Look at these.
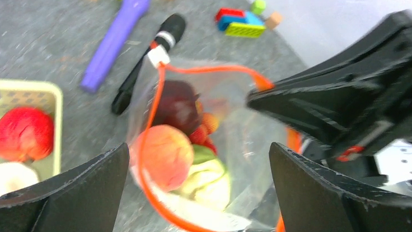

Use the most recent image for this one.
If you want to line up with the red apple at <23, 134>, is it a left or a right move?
left
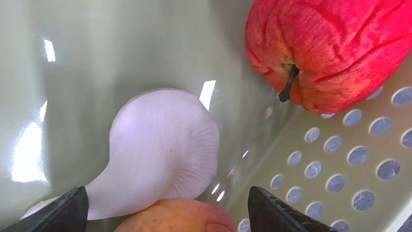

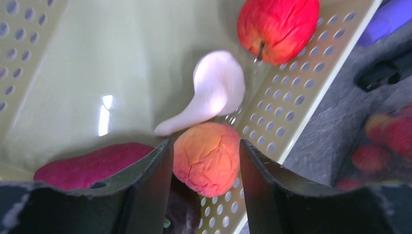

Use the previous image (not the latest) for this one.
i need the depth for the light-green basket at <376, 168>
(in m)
0.127 m
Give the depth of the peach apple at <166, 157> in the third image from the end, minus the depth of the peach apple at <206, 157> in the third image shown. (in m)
0.065 m
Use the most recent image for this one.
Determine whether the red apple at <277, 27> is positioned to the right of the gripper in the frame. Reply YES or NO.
YES
